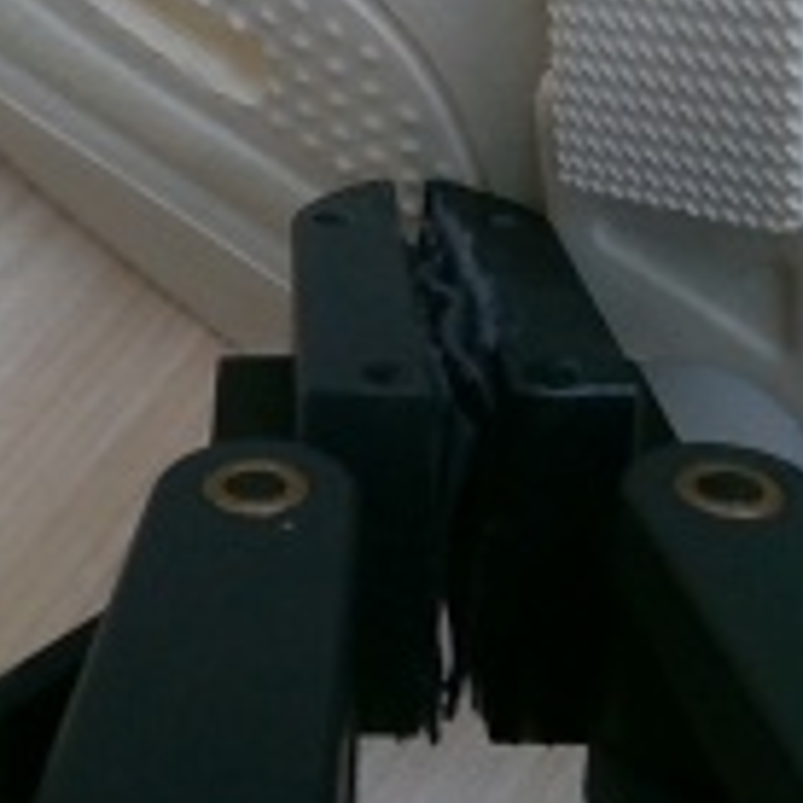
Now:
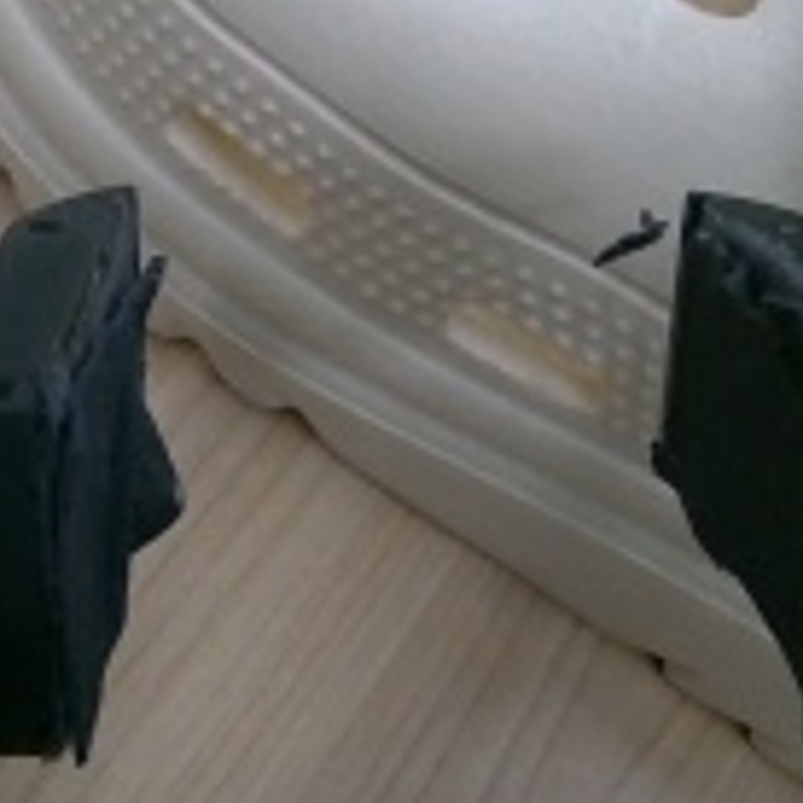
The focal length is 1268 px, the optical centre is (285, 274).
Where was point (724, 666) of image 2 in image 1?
hidden
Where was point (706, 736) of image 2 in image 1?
hidden
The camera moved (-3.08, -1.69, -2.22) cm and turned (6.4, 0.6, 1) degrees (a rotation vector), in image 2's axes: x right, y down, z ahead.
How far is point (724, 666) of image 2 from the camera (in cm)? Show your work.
Match in image 1: hidden, so can't triangulate
Depth: about 15.8 cm
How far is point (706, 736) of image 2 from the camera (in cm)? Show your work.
Match in image 1: hidden, so can't triangulate
Depth: about 16.8 cm
